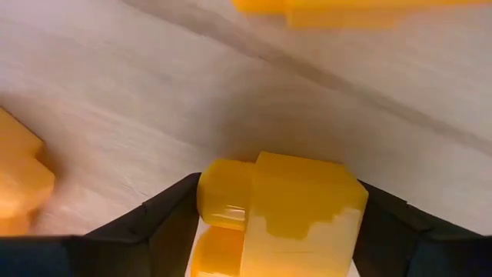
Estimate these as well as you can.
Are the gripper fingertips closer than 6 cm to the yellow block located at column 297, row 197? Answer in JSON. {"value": true}
